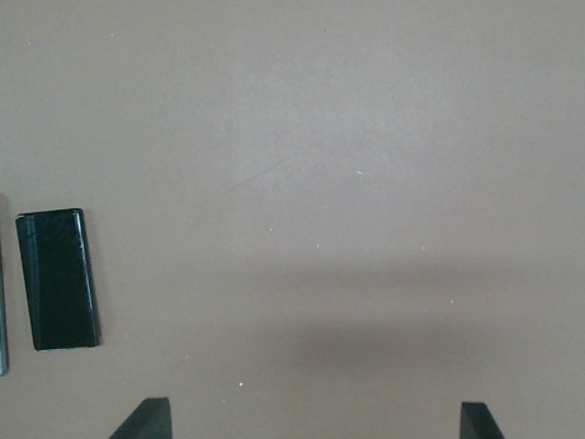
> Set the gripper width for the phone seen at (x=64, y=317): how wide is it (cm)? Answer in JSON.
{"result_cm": 8}
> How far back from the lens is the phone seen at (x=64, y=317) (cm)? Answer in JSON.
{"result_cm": 55}
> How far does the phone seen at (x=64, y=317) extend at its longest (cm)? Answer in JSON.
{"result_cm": 16}
